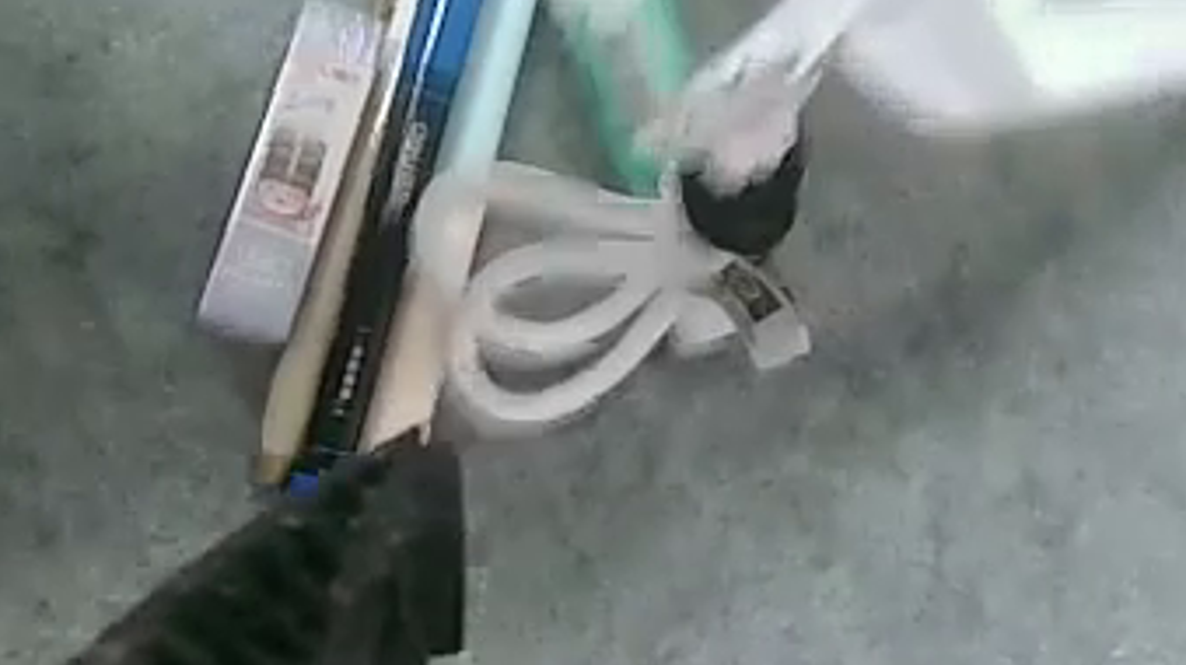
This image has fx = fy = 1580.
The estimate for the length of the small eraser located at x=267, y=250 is 0.06 m.
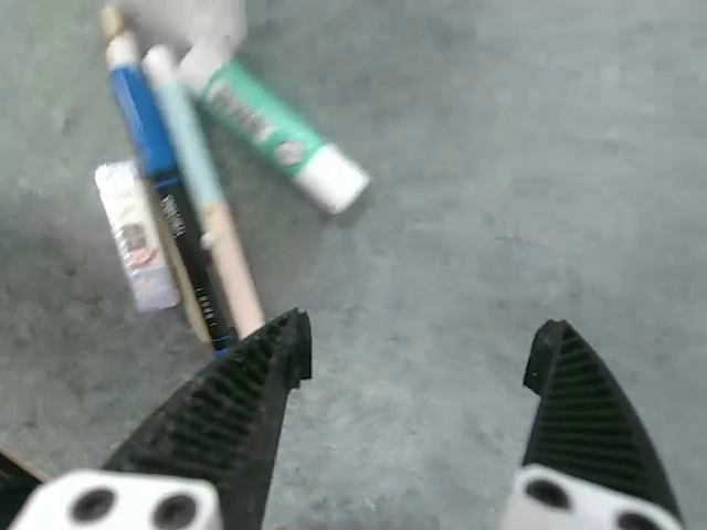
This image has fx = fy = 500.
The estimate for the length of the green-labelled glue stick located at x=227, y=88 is 0.08 m.
